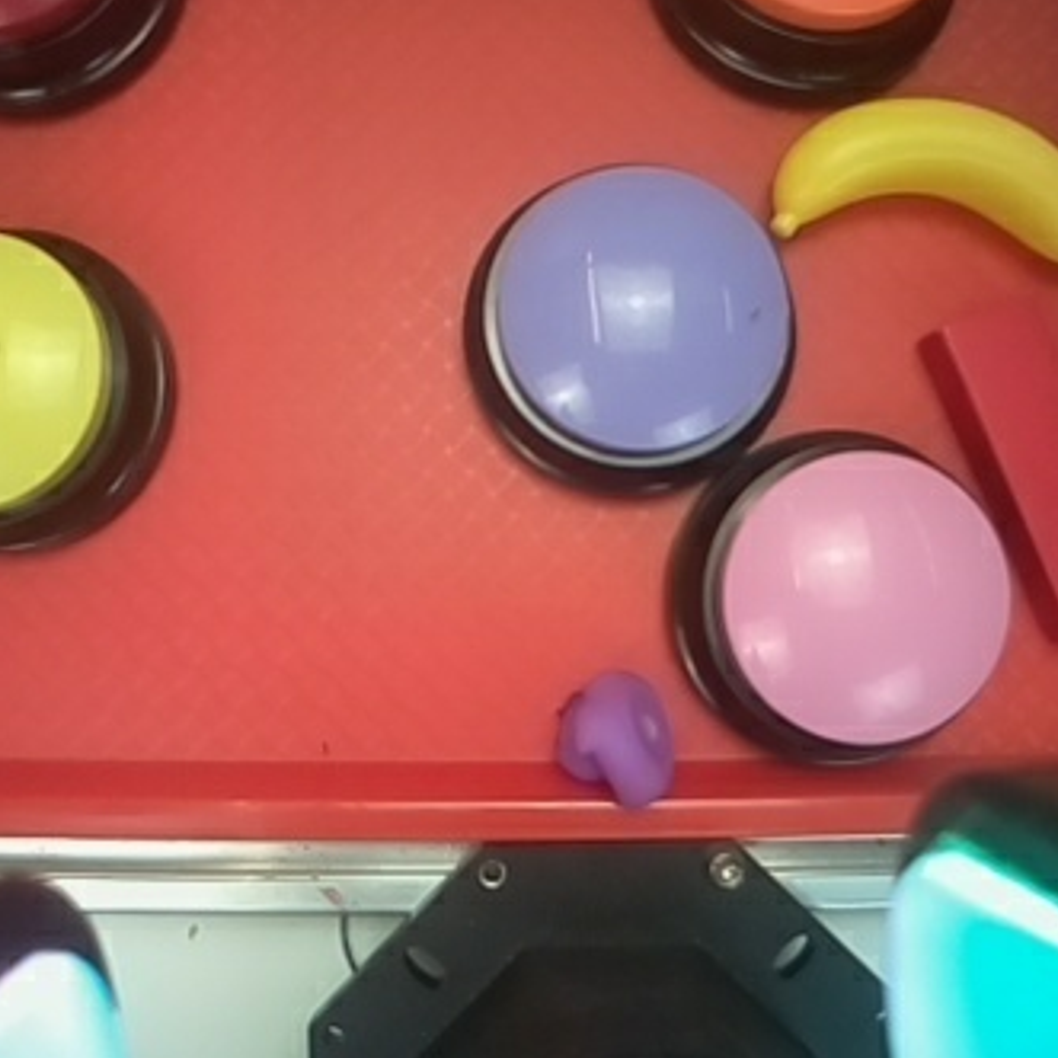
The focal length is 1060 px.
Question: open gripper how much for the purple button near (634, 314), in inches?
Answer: 3.1 inches or so.

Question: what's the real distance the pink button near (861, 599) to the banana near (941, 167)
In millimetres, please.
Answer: They're about 116 millimetres apart.

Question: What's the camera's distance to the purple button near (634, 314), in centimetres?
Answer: Maybe 25.4 centimetres.

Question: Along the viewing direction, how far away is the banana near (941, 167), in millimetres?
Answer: It's roughly 270 millimetres from the lens.

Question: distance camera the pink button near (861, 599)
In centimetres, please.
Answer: Around 25.3 centimetres.

